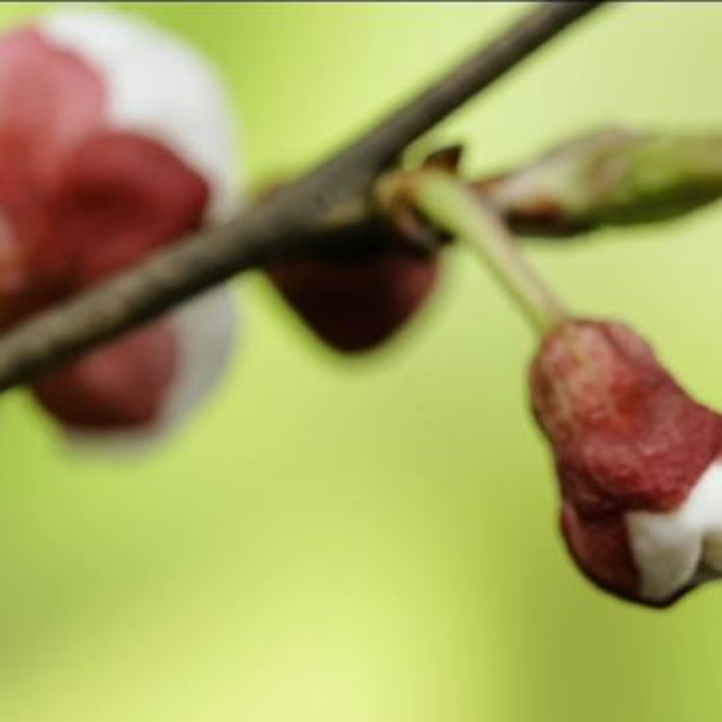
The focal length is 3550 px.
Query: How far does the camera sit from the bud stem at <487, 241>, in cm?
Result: around 10.7 centimetres
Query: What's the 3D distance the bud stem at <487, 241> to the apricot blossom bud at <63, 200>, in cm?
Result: around 2.7 centimetres
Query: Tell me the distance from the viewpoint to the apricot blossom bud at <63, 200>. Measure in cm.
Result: around 13.0 centimetres
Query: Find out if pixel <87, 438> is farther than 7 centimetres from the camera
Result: yep
